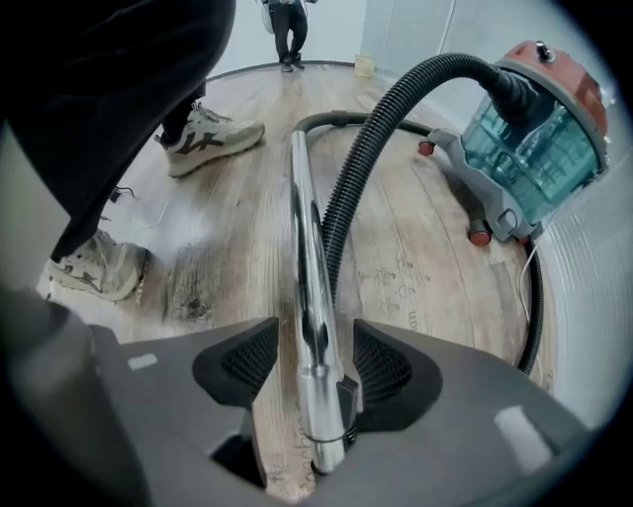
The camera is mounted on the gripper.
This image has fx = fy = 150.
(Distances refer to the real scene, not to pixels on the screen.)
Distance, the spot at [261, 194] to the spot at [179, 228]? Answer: 16.9cm
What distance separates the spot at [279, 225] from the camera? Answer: 22.4cm
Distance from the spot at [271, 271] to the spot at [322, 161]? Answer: 24.3cm
